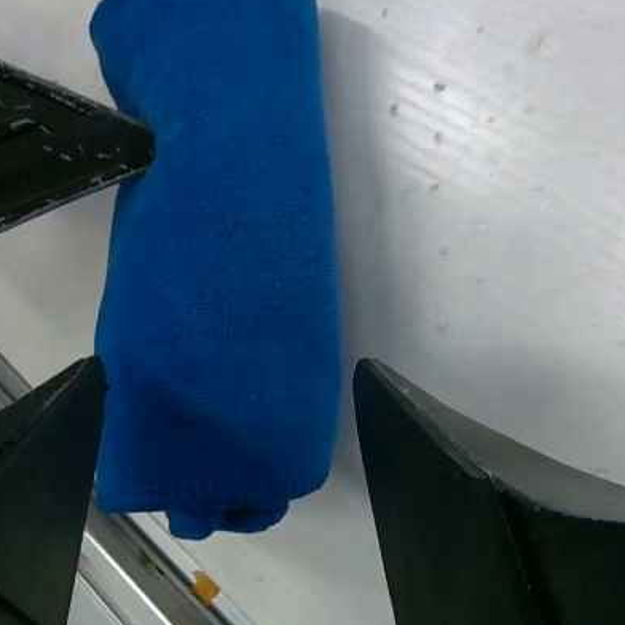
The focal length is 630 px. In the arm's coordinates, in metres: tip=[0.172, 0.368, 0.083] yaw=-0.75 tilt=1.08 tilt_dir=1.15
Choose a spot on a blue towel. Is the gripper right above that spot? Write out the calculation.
Blue towel: pixel (216, 343)
Going straight down, the gripper lands at: (250, 373)
Error right in the image ≈ -0.009 m
Error up in the image ≈ 0.008 m
Image right, in the arm's axes = (cos(yaw), sin(yaw)) = (cos(-0.75), sin(-0.75)) = (0.732, -0.682)
Image up, in the arm's axes = (-sin(yaw), cos(yaw)) = (0.682, 0.732)
Move = error right × image right + error up × image up = -0.009 × (0.732, -0.682) + 0.008 × (0.682, 0.732) = (-0.001, 0.012) m
Goal = tip + move = (0.172, 0.368) + (-0.001, 0.012) = (0.171, 0.380) m
Distance to move = √((-0.001)² + 0.012²) = 0.012 m
Lined up (within 0.02 m)? 0.012 < 0.02, so yes
